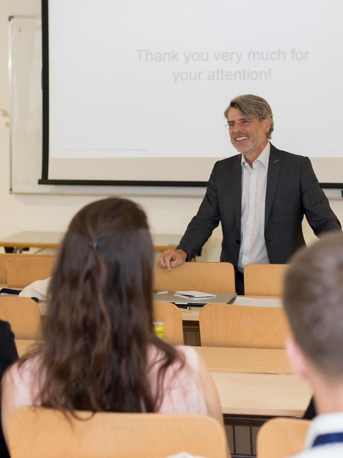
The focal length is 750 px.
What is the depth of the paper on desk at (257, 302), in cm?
340.2
